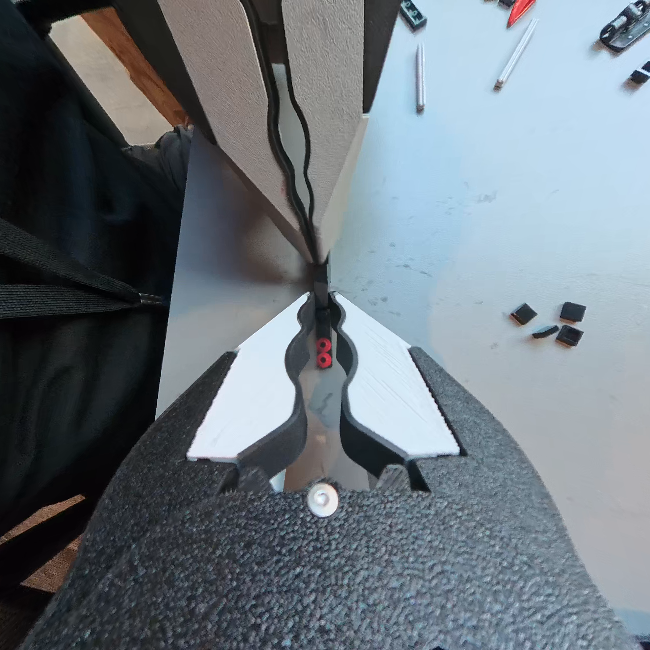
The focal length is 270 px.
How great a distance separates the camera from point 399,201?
0.155m

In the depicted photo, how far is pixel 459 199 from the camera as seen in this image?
0.490 ft

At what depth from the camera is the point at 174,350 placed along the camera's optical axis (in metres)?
0.170

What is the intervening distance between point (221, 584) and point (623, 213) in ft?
0.686

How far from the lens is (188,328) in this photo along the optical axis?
170mm

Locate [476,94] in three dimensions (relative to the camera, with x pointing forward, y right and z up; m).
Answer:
(0.153, 0.085, 0.130)

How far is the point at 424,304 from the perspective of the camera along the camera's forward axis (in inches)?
5.77

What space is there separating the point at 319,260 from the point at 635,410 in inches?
6.39

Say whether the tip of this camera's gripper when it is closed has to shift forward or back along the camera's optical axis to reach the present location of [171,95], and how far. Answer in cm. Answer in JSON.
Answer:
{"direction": "forward", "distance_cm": 59.3}

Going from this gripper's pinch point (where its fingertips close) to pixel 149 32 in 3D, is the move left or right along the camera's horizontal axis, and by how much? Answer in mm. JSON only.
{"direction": "left", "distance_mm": 55}

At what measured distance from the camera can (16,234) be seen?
12.8 centimetres

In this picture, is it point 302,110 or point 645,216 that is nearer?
point 302,110

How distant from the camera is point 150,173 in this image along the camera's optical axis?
0.267 m

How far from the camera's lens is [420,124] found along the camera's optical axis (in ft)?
0.517

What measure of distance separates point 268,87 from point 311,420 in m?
0.146

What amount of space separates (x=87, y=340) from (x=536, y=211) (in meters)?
0.273

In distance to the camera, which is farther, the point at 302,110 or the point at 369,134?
the point at 369,134

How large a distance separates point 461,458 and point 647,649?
15.0 centimetres

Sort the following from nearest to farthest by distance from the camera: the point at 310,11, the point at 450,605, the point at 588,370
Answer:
the point at 450,605 → the point at 310,11 → the point at 588,370

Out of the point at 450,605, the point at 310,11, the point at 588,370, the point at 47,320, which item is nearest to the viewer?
the point at 450,605

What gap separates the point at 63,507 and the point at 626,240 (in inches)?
42.25

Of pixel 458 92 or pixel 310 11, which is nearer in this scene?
pixel 310 11

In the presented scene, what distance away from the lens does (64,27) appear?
1.200 meters

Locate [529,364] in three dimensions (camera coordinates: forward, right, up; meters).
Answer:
(0.134, 0.101, -0.019)

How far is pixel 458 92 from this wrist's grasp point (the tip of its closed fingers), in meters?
0.141

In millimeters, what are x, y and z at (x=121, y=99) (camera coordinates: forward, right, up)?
(1113, -831, 920)

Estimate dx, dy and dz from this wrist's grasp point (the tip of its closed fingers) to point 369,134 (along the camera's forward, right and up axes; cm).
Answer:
(1.0, 2.7, 10.0)
